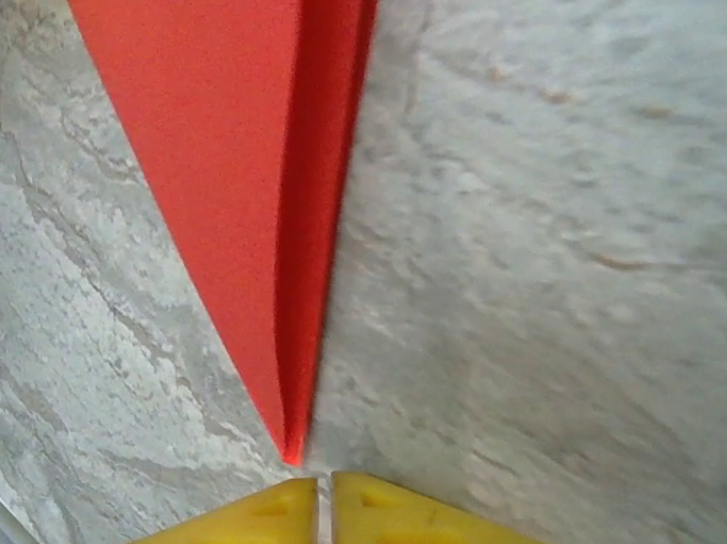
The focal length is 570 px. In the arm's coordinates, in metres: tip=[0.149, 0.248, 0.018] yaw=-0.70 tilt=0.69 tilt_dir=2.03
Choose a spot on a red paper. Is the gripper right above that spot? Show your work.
Red paper: pixel (228, 44)
Where the gripper would land: (344, 488)
Gap right in the picture ≈ -0.018 m
Gap up in the picture ≈ 0.074 m
Picture right, in the arm's axes = (cos(yaw), sin(yaw)) = (cos(-0.70), sin(-0.70)) = (0.765, -0.644)
Picture up, in the arm's axes = (-sin(yaw), cos(yaw)) = (0.644, 0.765)
Move = gap right * picture right + gap up * picture up = -0.018 * (0.765, -0.644) + 0.074 * (0.644, 0.765) = (0.034, 0.068) m
New position = tip + move = (0.149, 0.248) + (0.034, 0.068) = (0.183, 0.316) m
Length of the move = sqrt(0.034^2 + 0.068^2) = 0.076 m
Lined up (within 0.02 m)? 0.076 >= 0.02, so no
